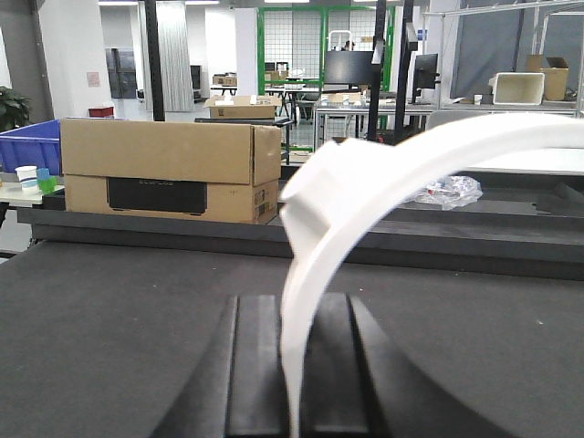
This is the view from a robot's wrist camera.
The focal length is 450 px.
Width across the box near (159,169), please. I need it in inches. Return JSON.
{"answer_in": 8.8}

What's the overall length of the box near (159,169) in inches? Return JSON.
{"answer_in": 20.5}

